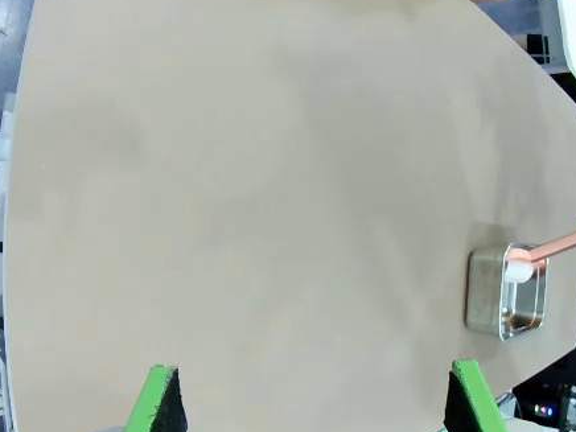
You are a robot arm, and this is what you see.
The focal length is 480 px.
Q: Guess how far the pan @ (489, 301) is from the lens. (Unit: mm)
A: 553 mm
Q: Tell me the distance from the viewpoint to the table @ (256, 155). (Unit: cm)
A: 36 cm
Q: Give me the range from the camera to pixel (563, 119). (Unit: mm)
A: 915 mm
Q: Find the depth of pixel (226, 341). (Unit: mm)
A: 343 mm
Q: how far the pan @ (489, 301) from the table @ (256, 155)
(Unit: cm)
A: 37 cm
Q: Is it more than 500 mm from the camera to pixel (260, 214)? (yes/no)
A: no
